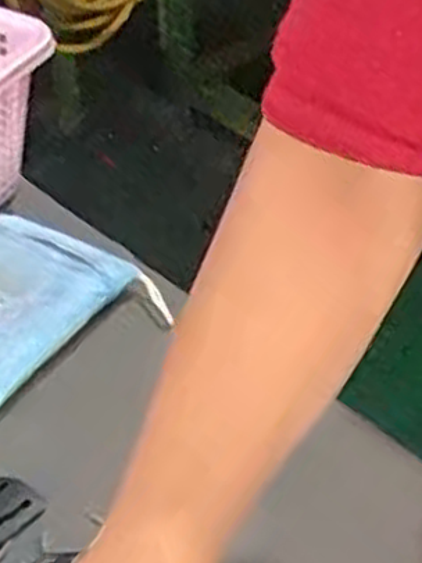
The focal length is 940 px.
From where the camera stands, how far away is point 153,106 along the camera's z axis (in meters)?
1.925

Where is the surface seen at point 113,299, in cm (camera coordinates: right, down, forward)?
(-6.4, 1.2, 62.5)

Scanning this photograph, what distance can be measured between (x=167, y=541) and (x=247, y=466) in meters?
0.041

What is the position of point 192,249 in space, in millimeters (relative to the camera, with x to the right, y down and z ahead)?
(-40, -69, 2091)

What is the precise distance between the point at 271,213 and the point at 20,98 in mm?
370

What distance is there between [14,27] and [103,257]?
17.2 centimetres

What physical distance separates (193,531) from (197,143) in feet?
5.690

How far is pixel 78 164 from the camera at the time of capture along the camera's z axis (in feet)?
6.052

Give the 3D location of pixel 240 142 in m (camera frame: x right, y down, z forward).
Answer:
(0.067, -0.305, 2.098)

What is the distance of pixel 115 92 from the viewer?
1.849 meters

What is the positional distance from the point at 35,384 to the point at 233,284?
272 millimetres

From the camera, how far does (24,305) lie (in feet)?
1.938

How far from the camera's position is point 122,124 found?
1882 millimetres

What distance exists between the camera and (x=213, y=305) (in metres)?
0.349

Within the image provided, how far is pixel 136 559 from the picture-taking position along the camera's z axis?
33.1cm

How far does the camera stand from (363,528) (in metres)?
0.493

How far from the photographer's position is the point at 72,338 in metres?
0.603
